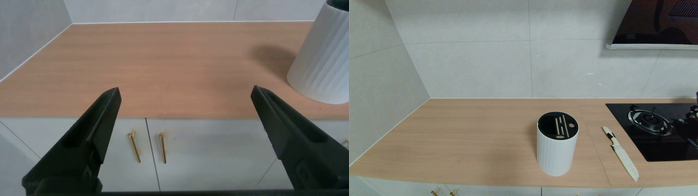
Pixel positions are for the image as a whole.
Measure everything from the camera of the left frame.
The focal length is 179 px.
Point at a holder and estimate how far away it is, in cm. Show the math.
Pixel: (324, 54)
Edge pixels: (317, 15), (317, 101)
Apparent size = 101 - 15 = 86 px
Physical size ≈ 19.0 cm
Depth = focal length · physical size / apparent size = 179 · 19.0 / 86 = 39.5 cm
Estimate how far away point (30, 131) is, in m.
0.473
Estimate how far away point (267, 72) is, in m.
0.515
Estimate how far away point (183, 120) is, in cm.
41.7
